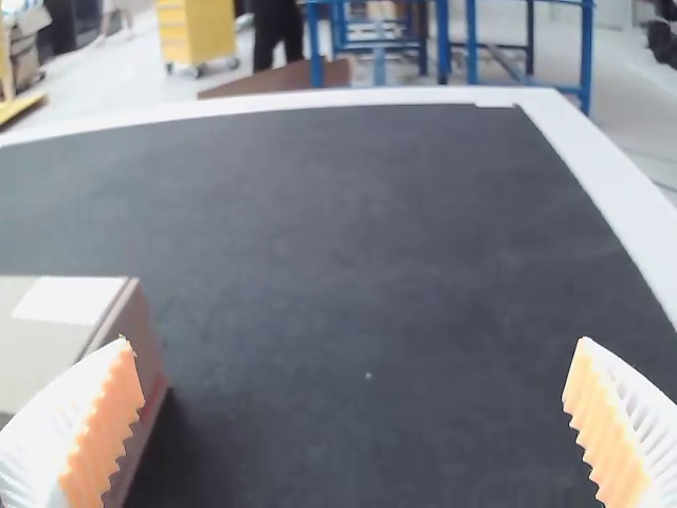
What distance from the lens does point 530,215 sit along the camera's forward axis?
569 mm

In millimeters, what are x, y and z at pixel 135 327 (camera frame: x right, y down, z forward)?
(-128, 37, 333)

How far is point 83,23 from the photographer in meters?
6.137

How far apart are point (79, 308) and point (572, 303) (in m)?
0.361

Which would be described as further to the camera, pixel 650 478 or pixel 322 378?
pixel 322 378

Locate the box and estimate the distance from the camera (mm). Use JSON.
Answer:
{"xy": [53, 329], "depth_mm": 292}

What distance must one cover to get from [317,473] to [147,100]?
4139mm

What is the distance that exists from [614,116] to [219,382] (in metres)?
3.682

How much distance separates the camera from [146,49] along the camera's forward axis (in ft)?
18.982

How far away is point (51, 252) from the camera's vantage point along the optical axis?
1.851 feet

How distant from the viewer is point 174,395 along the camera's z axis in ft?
1.234

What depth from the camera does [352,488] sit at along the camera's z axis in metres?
0.305

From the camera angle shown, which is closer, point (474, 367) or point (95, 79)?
point (474, 367)

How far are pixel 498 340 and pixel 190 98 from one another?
3.820 m

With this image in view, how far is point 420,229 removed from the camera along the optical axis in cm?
55.4

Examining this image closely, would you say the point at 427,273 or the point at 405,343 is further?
the point at 427,273

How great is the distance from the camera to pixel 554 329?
41.2 centimetres

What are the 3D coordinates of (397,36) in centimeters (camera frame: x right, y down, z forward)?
(45.5, -207.2, 487.0)
